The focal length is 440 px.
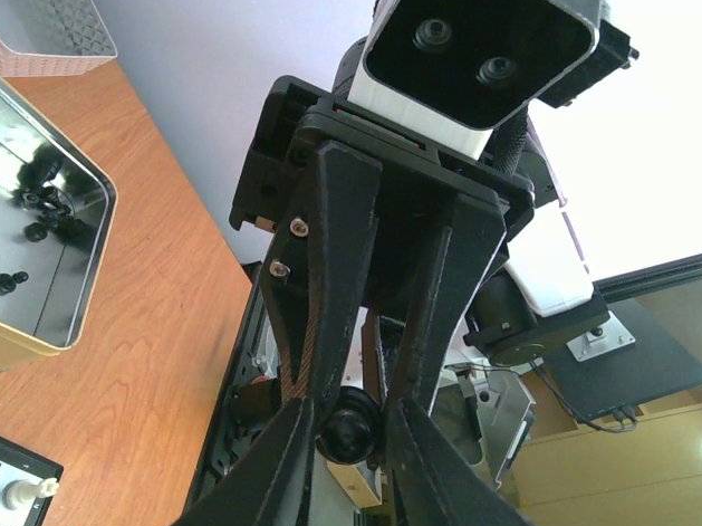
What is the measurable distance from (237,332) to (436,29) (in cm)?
62.8

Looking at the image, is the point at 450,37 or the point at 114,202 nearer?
the point at 450,37

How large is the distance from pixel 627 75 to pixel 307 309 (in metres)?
0.70

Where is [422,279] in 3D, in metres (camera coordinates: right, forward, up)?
(0.021, 0.127, -0.005)

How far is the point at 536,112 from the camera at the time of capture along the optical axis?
2.148 ft

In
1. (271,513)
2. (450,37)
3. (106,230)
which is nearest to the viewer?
(271,513)

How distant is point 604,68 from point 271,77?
63.0 cm

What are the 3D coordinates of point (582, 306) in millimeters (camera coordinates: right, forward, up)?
(213, 402, -40)

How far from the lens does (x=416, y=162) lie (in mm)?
137

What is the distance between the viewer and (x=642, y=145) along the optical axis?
0.69 metres

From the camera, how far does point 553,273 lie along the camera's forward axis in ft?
1.16

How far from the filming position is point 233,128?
2.304ft

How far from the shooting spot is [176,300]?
21.58 inches

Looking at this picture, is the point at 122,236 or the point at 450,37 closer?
the point at 450,37

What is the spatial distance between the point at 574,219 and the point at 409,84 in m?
0.74

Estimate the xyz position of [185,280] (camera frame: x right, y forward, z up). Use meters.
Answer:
(-0.222, 0.582, -0.024)

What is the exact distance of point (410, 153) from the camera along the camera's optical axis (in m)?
0.14

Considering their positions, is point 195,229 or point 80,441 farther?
point 195,229

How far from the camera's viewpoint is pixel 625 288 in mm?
817

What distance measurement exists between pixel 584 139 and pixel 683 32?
0.17m

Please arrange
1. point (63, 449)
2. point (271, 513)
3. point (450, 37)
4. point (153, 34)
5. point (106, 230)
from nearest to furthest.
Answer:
point (271, 513) < point (450, 37) < point (63, 449) < point (106, 230) < point (153, 34)

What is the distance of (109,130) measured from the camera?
525 millimetres

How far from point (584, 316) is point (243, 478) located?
407 millimetres
